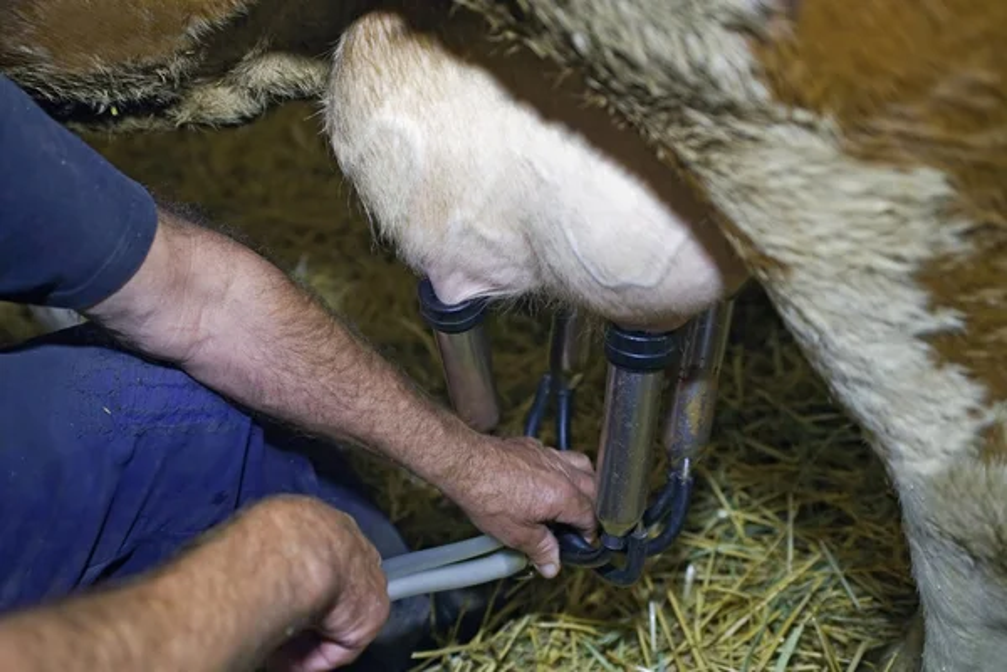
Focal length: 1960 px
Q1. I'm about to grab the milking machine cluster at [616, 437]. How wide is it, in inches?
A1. Roughly 10.3 in.

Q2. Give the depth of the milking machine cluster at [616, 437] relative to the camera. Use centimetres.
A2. Roughly 136.1 cm.

